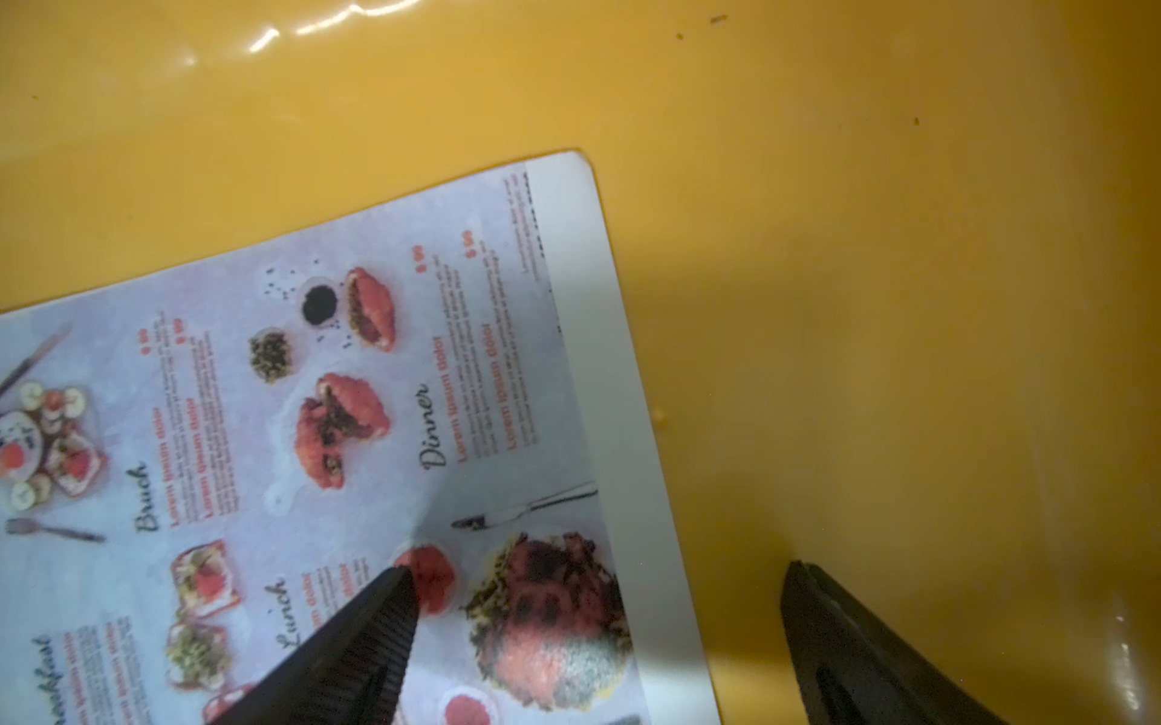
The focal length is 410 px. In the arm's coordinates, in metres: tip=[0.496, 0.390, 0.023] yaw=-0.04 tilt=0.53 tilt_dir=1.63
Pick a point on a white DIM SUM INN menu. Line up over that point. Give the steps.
White DIM SUM INN menu: pixel (352, 399)
Where the gripper would land: (594, 586)
Error right in the picture ≈ -0.061 m
Error up in the picture ≈ 0.041 m
Picture right, in the arm's axes = (cos(yaw), sin(yaw)) = (cos(-0.04), sin(-0.04)) = (0.999, -0.040)
Picture up, in the arm's axes = (-sin(yaw), cos(yaw)) = (0.040, 0.999)
Move = error right × picture right + error up × picture up = -0.061 × (0.999, -0.040) + 0.041 × (0.040, 0.999) = (-0.059, 0.043) m
Target = tip + move = (0.496, 0.390) + (-0.059, 0.043) = (0.437, 0.433) m
Length of the move = √((-0.059)² + 0.043²) = 0.073 m
Lined up before moving (within 0.02 m)? 0.073 ≥ 0.02, so no
